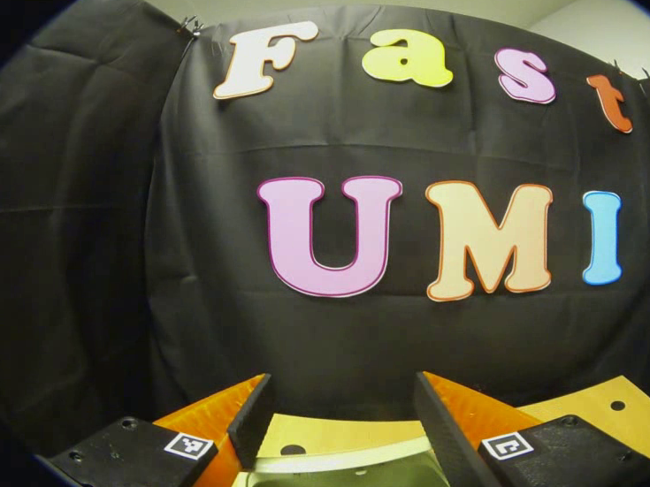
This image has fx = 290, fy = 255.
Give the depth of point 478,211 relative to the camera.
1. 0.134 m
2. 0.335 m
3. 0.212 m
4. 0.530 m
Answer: 4. 0.530 m
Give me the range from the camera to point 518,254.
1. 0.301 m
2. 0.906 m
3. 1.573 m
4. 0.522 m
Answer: 4. 0.522 m
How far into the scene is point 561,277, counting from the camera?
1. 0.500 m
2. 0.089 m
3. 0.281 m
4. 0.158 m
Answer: 1. 0.500 m
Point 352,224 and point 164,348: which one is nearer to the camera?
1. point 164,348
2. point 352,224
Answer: 2. point 352,224
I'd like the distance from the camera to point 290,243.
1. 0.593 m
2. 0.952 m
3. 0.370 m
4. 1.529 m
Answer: 1. 0.593 m
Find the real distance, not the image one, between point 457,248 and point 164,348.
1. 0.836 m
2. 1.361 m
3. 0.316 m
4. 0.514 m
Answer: 1. 0.836 m
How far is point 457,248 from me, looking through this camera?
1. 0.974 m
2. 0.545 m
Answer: 2. 0.545 m
